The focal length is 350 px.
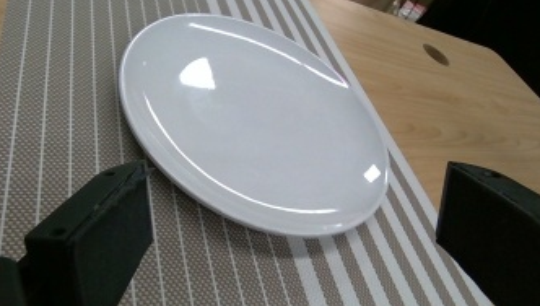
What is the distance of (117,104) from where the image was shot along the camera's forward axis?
21.5 cm

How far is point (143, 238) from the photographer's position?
0.085 meters

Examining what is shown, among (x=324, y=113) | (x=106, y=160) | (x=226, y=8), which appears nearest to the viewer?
(x=106, y=160)

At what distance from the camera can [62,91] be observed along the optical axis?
0.203m

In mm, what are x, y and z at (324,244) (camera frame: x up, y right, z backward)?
(-57, 34, -219)

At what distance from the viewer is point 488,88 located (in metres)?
0.544

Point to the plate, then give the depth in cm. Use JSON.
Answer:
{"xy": [244, 201], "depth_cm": 20.0}

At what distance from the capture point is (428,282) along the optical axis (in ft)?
0.781

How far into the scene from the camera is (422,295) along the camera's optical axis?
0.228m

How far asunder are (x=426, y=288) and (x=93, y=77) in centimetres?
25.6

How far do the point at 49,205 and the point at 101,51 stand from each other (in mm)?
121

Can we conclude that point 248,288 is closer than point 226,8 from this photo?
Yes

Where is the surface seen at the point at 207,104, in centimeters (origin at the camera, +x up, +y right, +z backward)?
(3.4, -4.4, -24.9)

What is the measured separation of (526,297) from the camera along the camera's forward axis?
0.068m

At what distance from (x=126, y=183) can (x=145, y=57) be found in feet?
0.572

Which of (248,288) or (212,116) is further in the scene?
(212,116)

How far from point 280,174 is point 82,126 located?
124mm

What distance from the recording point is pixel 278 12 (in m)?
0.391
